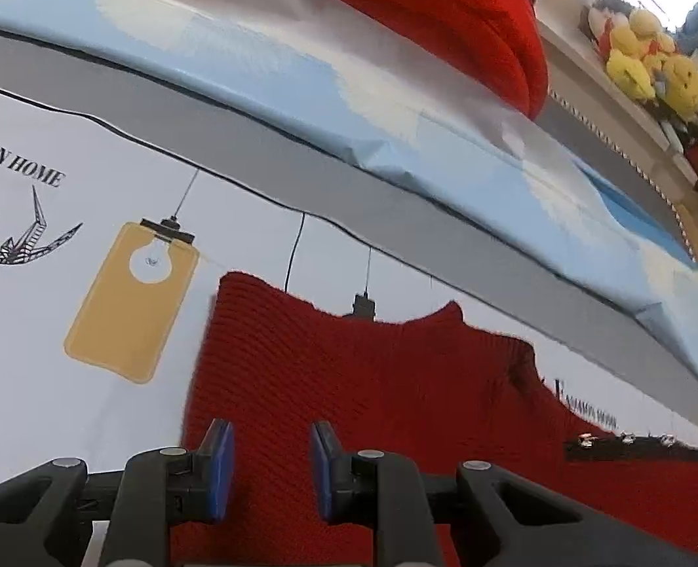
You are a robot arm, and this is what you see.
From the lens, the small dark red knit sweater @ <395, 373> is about 14 in away.
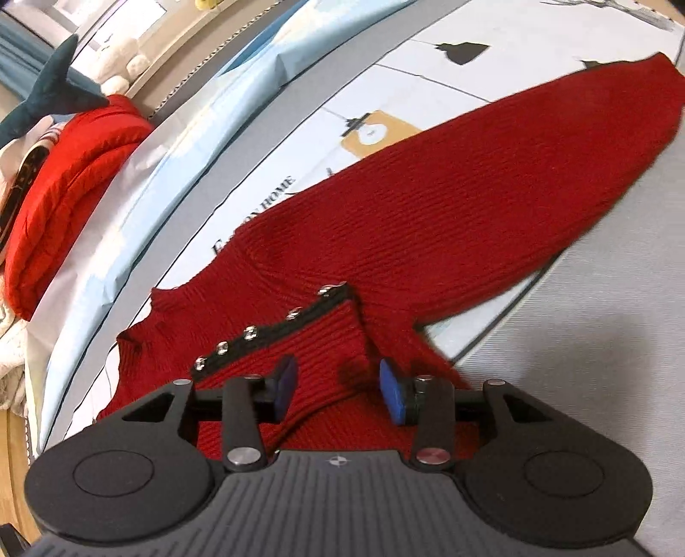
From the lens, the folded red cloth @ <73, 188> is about 17 in away.
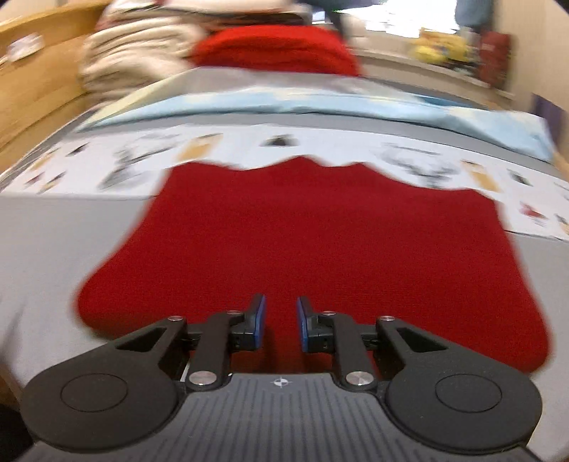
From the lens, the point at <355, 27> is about 39 in away.
